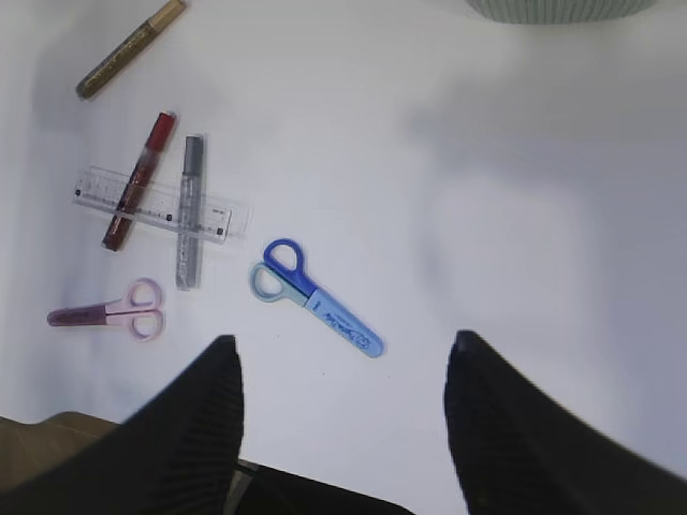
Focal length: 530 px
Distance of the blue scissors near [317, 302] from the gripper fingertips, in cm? approximately 28.8 centimetres
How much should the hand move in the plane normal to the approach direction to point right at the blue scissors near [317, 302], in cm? 1.4 centimetres left, 14.1 centimetres down
